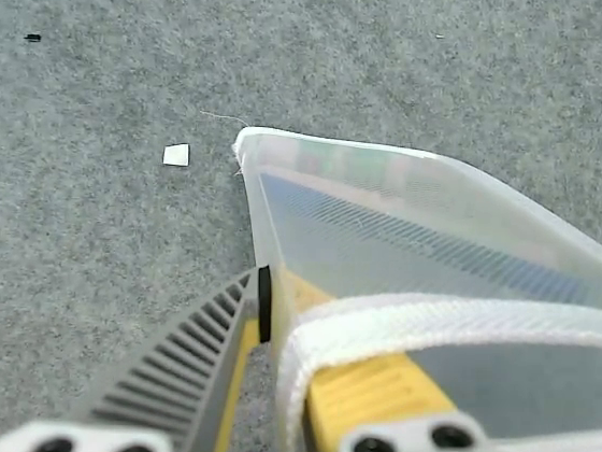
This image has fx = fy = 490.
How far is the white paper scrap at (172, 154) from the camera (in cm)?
27.2
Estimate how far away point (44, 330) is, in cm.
27.2
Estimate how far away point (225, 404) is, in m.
0.09
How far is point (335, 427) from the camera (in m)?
0.08
